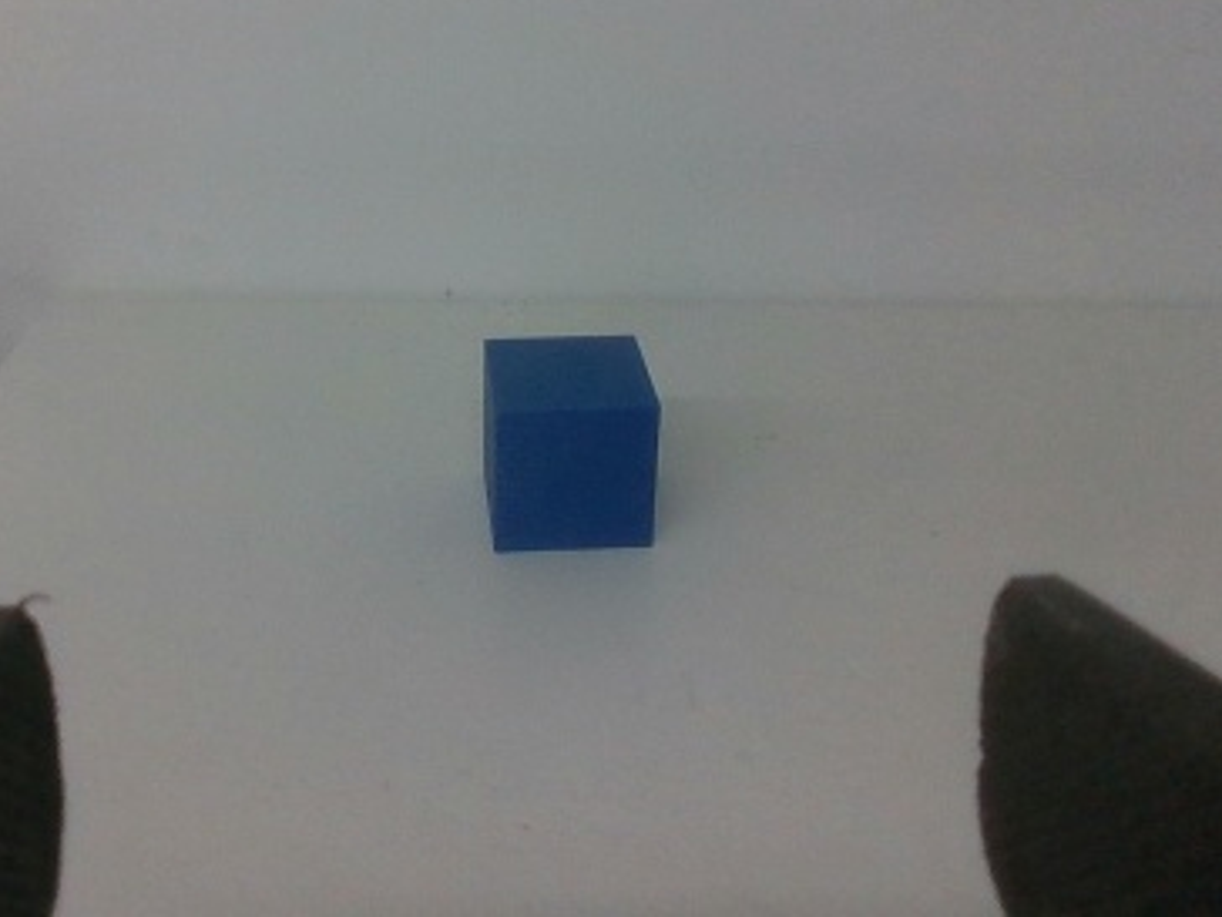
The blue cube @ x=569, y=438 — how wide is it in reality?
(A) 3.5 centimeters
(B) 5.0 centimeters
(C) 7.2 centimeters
B
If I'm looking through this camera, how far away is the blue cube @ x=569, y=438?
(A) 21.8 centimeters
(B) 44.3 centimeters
B
